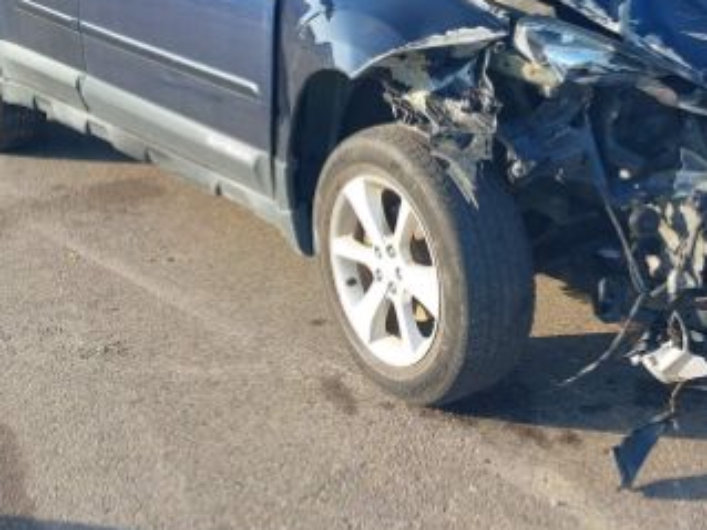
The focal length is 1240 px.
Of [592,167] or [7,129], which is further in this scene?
[7,129]

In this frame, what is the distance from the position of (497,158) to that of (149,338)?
147cm

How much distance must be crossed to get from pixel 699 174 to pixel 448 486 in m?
1.05

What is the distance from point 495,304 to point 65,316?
176 centimetres

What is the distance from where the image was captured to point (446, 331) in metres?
3.37

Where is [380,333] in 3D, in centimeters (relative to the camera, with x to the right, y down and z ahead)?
(8, 20, 373)

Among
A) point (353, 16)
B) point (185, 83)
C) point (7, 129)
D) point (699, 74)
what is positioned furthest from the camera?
point (7, 129)

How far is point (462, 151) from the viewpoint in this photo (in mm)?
3320

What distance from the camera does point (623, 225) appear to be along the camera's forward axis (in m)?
3.15

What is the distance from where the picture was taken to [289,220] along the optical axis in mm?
4070

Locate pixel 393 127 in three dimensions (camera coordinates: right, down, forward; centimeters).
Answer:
(11, -39, 352)

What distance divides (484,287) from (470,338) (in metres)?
0.15

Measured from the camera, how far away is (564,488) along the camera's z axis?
3289 mm

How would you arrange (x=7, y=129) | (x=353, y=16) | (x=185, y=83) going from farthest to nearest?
1. (x=7, y=129)
2. (x=185, y=83)
3. (x=353, y=16)

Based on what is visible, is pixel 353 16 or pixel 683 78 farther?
pixel 353 16

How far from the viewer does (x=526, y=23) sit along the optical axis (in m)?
3.18

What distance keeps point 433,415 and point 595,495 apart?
0.59 meters

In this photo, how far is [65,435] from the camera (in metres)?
3.60

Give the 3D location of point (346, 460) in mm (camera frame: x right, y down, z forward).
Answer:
(-16, 530, 3441)

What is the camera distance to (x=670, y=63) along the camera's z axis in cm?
301

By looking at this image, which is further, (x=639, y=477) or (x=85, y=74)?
(x=85, y=74)

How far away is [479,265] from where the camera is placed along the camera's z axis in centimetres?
326

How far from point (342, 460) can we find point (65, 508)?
73 cm
